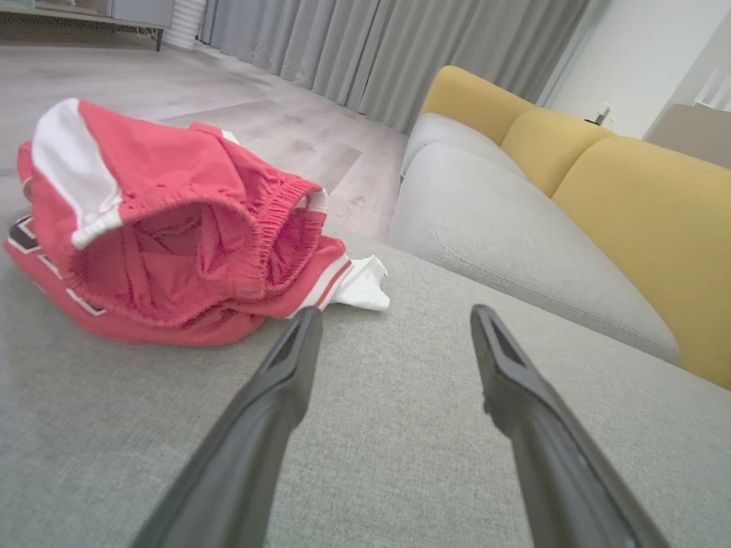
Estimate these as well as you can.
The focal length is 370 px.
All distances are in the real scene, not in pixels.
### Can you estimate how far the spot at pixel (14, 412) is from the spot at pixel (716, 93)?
roughly 7.1 feet

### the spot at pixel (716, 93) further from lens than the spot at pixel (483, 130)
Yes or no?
no

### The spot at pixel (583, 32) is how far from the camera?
roughly 9.2 feet

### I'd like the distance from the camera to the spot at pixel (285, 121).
roughly 7.4 feet

